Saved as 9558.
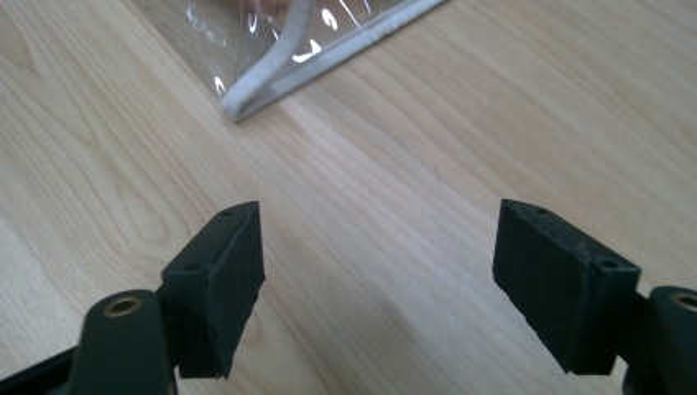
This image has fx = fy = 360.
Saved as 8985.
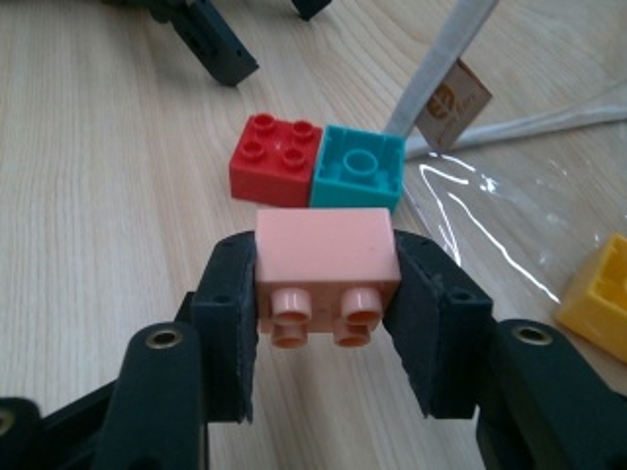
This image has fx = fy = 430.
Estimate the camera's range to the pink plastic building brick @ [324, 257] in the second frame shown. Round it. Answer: 8 centimeters.
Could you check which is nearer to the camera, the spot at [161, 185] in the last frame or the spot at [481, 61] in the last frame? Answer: The spot at [161, 185] in the last frame.
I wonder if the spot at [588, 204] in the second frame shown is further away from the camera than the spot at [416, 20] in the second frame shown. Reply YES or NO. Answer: NO.
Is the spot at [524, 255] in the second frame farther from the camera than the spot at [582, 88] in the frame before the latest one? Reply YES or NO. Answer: NO.
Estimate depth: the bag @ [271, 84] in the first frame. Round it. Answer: 17 centimeters.
